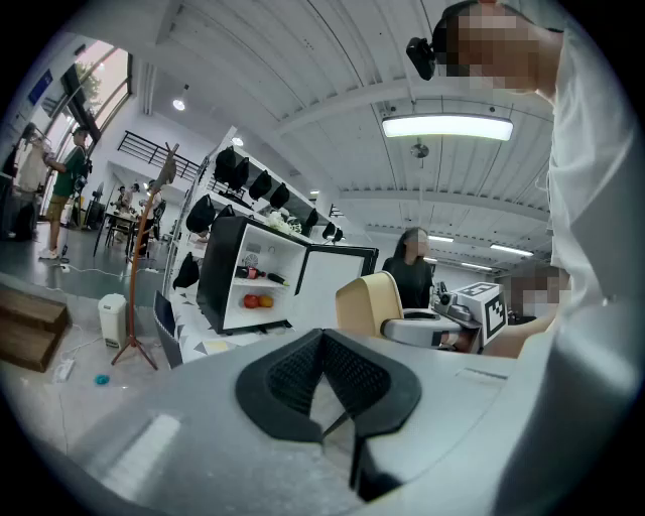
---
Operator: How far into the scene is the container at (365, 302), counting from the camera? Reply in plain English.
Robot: Roughly 0.21 m from the viewpoint.
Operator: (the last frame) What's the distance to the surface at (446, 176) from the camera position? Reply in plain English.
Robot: 1.84 m or so.
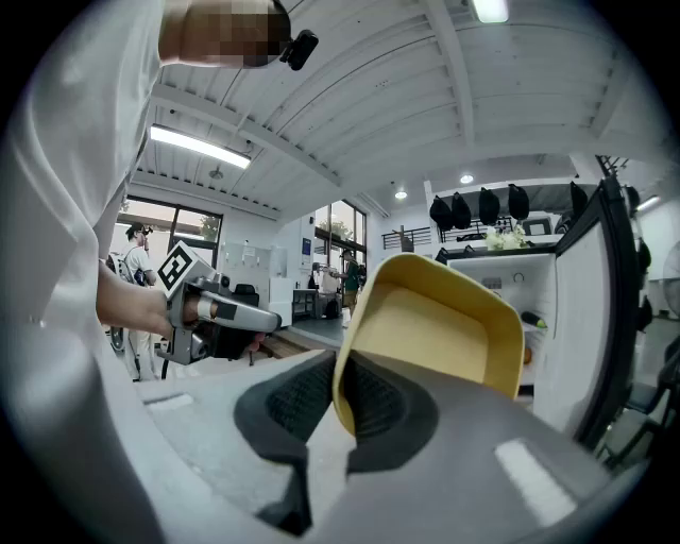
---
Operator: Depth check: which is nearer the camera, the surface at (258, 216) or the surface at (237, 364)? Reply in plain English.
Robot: The surface at (237, 364) is closer to the camera.
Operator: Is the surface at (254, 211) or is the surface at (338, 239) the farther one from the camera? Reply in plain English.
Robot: The surface at (338, 239) is deeper.
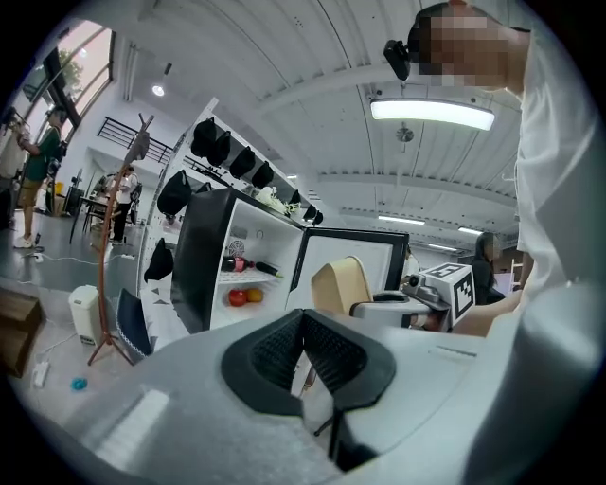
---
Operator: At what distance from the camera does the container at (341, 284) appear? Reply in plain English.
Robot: Roughly 0.19 m.
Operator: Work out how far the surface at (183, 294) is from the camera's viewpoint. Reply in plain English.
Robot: I'd say 0.39 m.
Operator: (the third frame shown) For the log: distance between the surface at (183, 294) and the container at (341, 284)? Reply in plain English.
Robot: Close to 0.52 m.
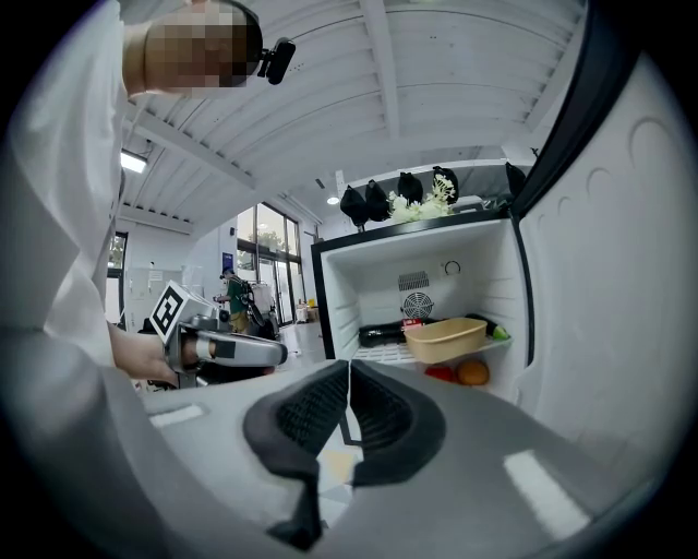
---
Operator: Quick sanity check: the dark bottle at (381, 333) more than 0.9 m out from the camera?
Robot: No.
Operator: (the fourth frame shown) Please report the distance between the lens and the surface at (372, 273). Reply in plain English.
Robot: Roughly 0.50 m from the viewpoint.
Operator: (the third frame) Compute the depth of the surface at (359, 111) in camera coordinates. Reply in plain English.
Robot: 1.35 m from the camera.
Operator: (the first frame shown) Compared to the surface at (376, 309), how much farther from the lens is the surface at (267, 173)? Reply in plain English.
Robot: About 1.02 m further away.
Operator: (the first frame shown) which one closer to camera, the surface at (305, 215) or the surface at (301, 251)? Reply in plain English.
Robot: The nearer one is the surface at (301, 251).
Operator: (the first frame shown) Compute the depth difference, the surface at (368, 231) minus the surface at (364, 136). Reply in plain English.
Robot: Just about 3.02 m.
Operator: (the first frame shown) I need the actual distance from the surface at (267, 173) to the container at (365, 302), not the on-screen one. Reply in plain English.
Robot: ~1.39 m
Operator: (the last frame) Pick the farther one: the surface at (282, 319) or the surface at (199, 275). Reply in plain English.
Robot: That would be the surface at (282, 319).
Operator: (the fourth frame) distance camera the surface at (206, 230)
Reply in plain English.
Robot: The surface at (206, 230) sits about 2.49 m away.
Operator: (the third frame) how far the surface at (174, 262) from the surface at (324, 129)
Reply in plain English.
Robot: Around 2.40 m, point to point.
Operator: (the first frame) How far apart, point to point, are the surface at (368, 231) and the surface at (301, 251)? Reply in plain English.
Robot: ~4.26 m
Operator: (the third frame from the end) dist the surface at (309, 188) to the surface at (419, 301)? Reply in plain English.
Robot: It comes to 3.12 m.
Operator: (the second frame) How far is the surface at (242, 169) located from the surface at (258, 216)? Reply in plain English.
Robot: 1.35 m or so.
